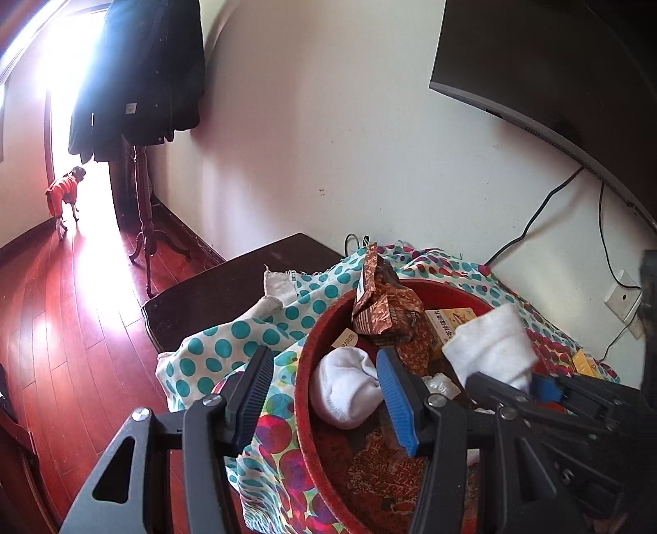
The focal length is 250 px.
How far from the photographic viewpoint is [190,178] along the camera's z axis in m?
1.115

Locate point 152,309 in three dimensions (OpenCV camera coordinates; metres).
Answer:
(-0.333, 0.052, 0.405)

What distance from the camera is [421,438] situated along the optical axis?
6.1 centimetres

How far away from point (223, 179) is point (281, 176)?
1.185 ft

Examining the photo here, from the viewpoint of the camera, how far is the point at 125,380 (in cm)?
65.0

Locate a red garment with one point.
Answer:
[63,193]

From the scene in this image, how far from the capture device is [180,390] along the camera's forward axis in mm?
288

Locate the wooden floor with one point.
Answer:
(74, 328)

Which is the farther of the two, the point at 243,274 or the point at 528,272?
the point at 243,274

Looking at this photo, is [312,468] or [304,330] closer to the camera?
[312,468]

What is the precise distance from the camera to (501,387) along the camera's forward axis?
10.9 cm

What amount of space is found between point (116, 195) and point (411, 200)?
6.082ft

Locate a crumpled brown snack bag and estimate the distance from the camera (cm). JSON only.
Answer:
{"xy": [377, 304], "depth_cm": 20.0}

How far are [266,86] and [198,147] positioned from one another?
1.796 feet

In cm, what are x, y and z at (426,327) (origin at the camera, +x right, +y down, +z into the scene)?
(9.4, 4.2, 21.6)

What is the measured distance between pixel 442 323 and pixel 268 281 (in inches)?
14.77

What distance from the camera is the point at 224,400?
0.241ft

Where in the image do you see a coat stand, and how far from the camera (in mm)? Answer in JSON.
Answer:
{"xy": [141, 188], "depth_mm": 850}

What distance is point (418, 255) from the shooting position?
49.5cm

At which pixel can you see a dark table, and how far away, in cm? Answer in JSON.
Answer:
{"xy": [230, 283], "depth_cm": 50.8}

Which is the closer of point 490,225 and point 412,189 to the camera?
point 490,225

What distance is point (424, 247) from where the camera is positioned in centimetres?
52.6
